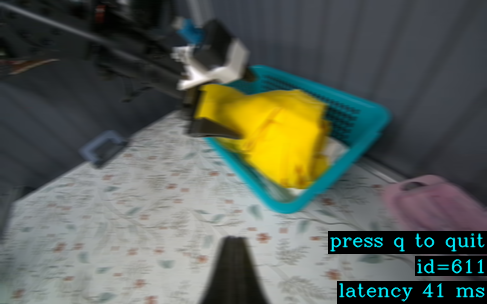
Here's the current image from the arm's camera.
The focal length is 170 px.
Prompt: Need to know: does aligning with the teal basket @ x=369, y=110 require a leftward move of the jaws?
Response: no

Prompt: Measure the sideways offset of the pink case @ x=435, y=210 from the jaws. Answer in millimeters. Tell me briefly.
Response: I'd say 299 millimeters to the right.

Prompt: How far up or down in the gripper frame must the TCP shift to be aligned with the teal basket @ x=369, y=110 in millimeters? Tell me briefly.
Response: Shift 12 millimeters up to line up.

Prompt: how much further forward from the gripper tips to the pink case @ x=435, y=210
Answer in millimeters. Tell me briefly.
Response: 132 millimeters or so.

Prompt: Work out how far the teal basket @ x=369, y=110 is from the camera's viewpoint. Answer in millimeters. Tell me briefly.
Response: 291 millimeters from the camera.

